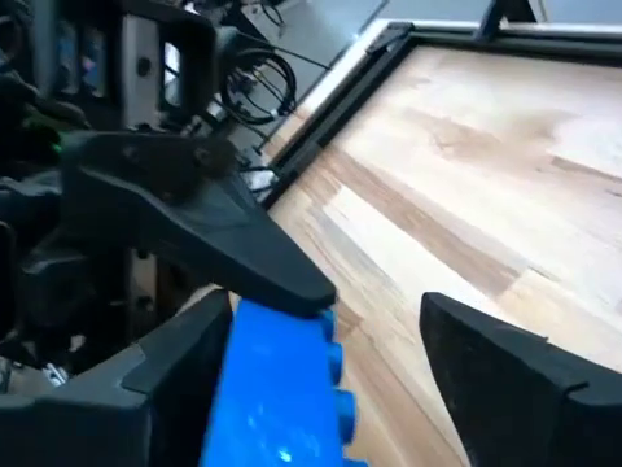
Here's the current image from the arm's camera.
Question: What's the camera's distance to the blue brick at <277, 382>?
Answer: About 0.070 m.

Question: What is the Euclidean distance between the blue brick at <277, 382> and the surface at <578, 209>?
Answer: My estimate is 0.341 m.

Question: How far away does the surface at <359, 94> sit from the point where this was shot?
Answer: It's roughly 0.628 m from the lens.

Question: How much distance separates the camera from the surface at <170, 430>?
Answer: 0.068 m from the camera.

Question: Quick one: depth of the surface at <96, 374>?
Answer: Looks like 0.061 m.

